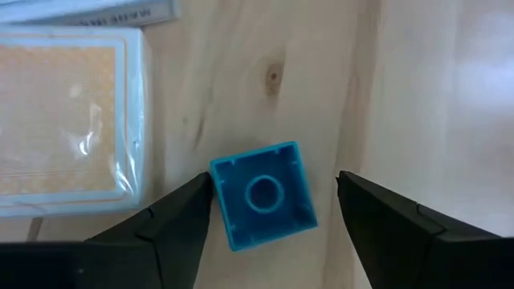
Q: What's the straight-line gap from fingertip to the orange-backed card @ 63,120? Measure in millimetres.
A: Approximately 86mm.
